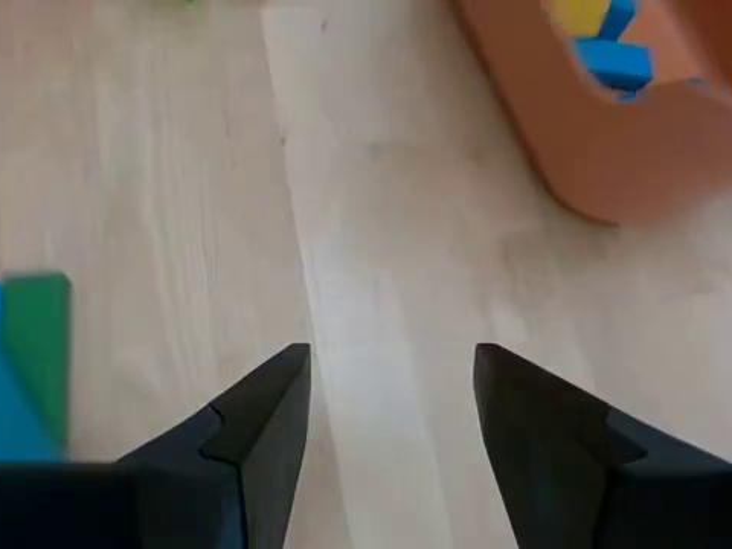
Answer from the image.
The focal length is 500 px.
From the viewpoint of this photo, the green block is 21.2 cm away.
To line the gripper up with the green block, it needs to move 14.5 cm to the left.
